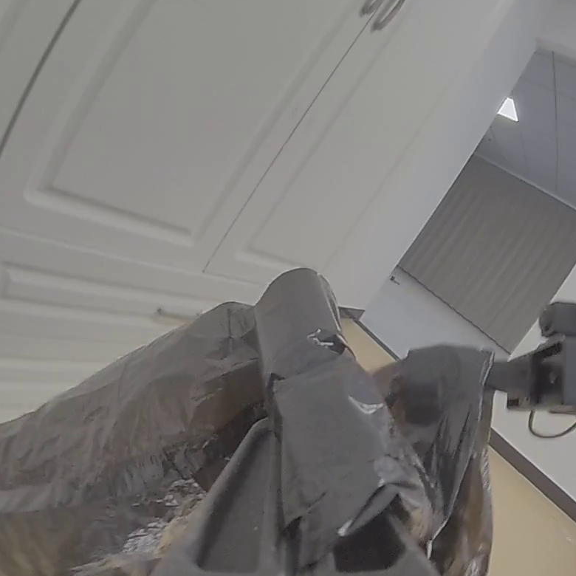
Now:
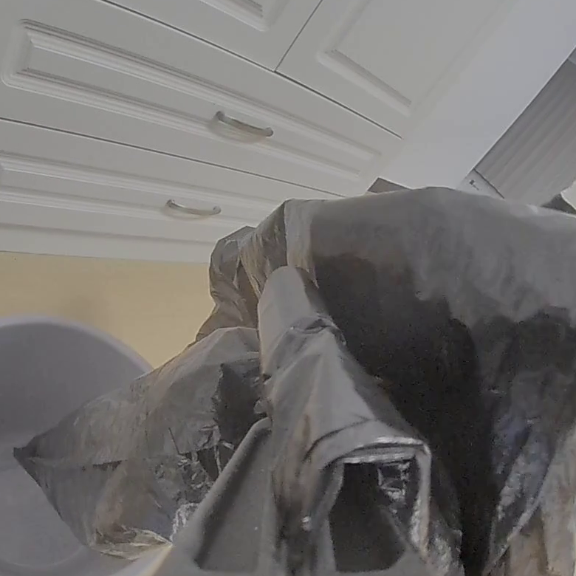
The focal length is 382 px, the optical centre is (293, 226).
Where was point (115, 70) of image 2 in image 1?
[76, 290]
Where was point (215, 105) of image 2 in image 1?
[156, 303]
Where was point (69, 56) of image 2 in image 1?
[39, 284]
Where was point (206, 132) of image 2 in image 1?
[149, 323]
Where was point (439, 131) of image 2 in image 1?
[353, 251]
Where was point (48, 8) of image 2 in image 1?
[22, 251]
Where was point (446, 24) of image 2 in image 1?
[341, 207]
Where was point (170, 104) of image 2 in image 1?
[120, 308]
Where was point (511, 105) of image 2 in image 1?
[416, 218]
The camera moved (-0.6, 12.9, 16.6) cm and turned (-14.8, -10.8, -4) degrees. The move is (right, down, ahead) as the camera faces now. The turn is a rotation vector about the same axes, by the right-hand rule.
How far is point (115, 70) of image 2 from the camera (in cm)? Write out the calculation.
In image 1: (76, 290)
Lens distortion: too large to triangulate
Estimated depth ≈ 44.0 cm
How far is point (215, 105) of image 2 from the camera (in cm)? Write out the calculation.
In image 1: (156, 303)
Lens distortion: too large to triangulate
Estimated depth ≈ 55.0 cm
